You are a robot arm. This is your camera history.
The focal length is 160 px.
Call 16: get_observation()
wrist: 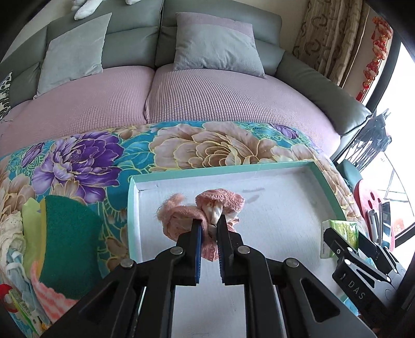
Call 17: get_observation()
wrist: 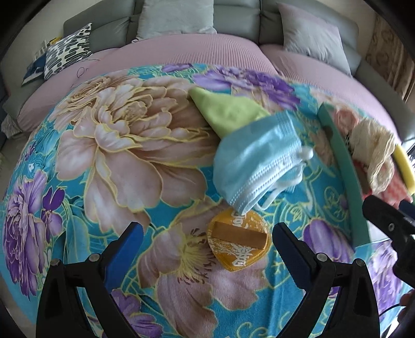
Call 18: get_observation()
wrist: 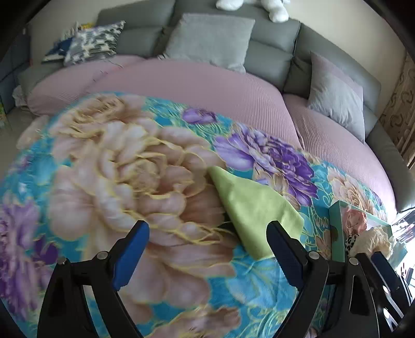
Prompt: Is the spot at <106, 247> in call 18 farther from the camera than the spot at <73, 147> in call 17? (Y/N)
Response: N.

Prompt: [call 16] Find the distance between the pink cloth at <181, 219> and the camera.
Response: 11.8 centimeters.

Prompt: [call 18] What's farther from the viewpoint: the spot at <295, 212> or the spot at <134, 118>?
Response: The spot at <134, 118>.

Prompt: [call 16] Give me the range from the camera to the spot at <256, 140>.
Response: 28.7 centimeters.

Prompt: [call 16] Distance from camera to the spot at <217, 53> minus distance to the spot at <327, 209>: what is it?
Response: 28.0 centimeters.

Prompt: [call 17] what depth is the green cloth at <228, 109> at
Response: 17.6 centimeters.

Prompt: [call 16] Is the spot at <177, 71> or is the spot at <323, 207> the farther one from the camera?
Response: The spot at <177, 71>.

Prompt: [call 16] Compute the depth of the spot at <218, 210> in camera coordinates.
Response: 11.6 centimeters.

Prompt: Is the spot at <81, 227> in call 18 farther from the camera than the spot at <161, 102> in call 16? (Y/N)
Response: N.

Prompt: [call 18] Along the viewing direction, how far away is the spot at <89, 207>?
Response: 15.2 centimeters.

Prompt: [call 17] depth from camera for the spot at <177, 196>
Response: 14.6 centimeters.

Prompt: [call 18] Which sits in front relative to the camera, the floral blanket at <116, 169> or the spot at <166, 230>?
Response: The spot at <166, 230>.

